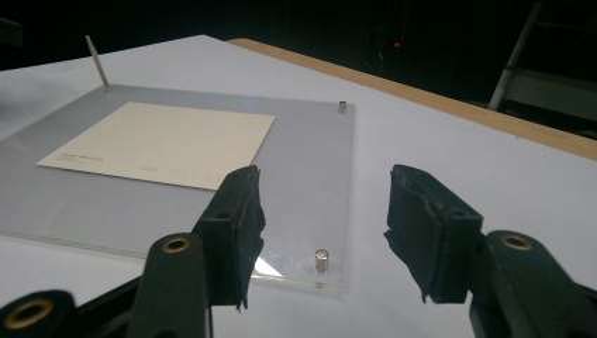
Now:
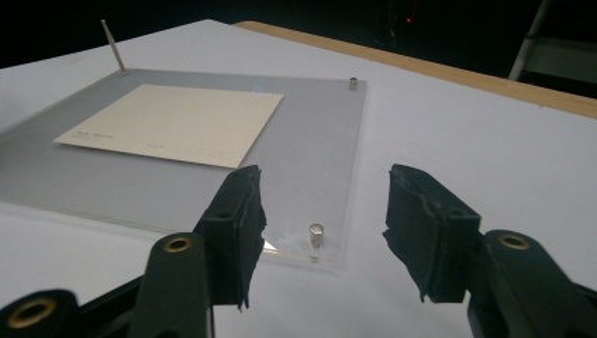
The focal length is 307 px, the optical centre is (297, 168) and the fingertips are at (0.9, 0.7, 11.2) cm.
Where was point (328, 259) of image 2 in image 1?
[333, 285]
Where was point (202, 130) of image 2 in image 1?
[195, 151]
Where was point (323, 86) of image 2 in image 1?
[314, 108]
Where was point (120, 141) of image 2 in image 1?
[110, 164]
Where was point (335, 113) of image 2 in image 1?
[326, 135]
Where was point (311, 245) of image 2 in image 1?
[316, 271]
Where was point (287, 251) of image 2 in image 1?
[294, 277]
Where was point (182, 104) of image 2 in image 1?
[172, 124]
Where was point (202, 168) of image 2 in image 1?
[198, 192]
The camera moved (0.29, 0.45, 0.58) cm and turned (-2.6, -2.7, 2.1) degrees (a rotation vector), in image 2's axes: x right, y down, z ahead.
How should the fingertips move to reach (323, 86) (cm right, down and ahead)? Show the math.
In image 1: (314, 108)
Lens distortion: small
Without the rotation = (314, 108) rotated by (2.6, 2.7, -2.1) degrees = (326, 92)
Parallax in y = 92 - 86 = 6 px, too small to triangulate
Depth by eye ≈ 35.7 cm
Right of the camera = (x - centre x) · depth / focal length = (323 - 297) · 35.7 / 307 = 3.0 cm
Down from the camera = (y - centre y) · depth / focal length = (86 - 168) · 35.7 / 307 = -9.5 cm
Offset = (right, down, depth) - fingertips = (3.0, -9.5, 35.7) - (0.9, 0.7, 11.2) = (2.1, -10.2, 24.5) cm
Between the fingers? no
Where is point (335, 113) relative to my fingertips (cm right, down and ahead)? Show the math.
In image 1: (326, 135)
Lens distortion: small
Without the rotation = (326, 135) rotated by (2.6, 2.7, -2.1) degrees = (339, 119)
Parallax in y = 119 - 113 = 6 px, too small to triangulate
Depth by eye ≈ 30.7 cm
Right of the camera = (x - centre x) · depth / focal length = (335 - 297) · 30.7 / 307 = 3.8 cm
Down from the camera = (y - centre y) · depth / focal length = (113 - 168) · 30.7 / 307 = -5.5 cm
Offset = (right, down, depth) - fingertips = (3.8, -5.5, 30.7) - (0.9, 0.7, 11.2) = (2.9, -6.2, 19.5) cm
Between the fingers? no
